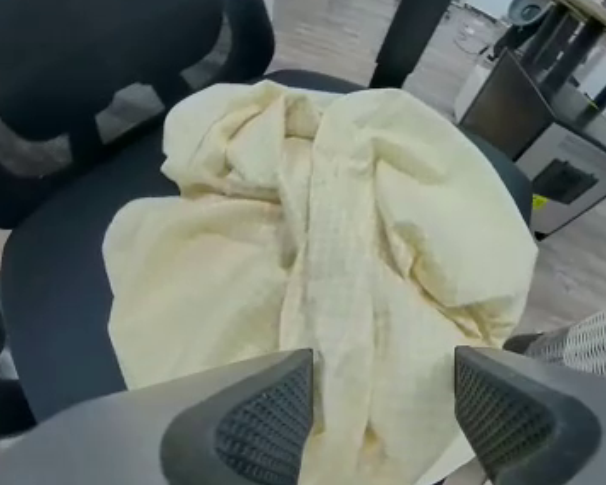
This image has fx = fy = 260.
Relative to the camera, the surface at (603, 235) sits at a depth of 83.8 cm.
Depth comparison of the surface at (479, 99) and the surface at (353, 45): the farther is the surface at (353, 45).
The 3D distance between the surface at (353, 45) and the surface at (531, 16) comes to 155.6 cm.
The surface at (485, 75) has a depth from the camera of 88.8 cm.
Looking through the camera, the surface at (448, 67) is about 150.2 cm away.
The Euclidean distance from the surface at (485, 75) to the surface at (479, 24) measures 318.1 cm.
